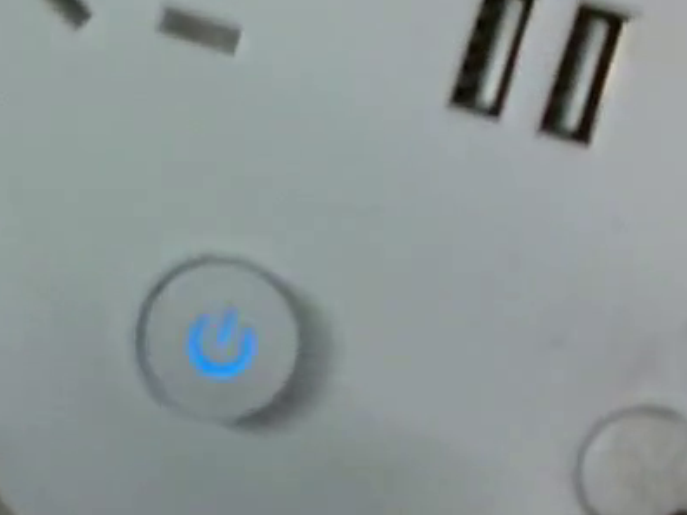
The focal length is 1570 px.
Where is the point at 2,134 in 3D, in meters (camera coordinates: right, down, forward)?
(-0.032, -0.012, 0.148)

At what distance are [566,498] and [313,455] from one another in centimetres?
2.4

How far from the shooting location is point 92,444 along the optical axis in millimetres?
150

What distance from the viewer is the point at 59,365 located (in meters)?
0.149

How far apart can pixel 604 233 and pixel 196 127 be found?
3.9 cm

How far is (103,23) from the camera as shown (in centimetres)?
14.8

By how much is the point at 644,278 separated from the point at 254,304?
3.6cm

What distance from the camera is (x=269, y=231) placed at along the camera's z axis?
5.91 inches

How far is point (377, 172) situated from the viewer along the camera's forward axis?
5.94 inches

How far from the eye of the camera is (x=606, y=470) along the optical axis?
15.4cm

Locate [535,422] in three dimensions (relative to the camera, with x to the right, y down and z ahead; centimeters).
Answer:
(1.8, 1.5, 15.4)

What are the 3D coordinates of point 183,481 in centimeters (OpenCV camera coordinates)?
(-1.5, 2.2, 15.1)

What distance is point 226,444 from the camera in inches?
5.95

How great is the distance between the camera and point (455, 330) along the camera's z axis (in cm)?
15.2

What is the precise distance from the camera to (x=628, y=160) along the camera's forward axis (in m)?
0.153

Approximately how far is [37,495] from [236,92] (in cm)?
4.4

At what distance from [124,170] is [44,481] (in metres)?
0.031
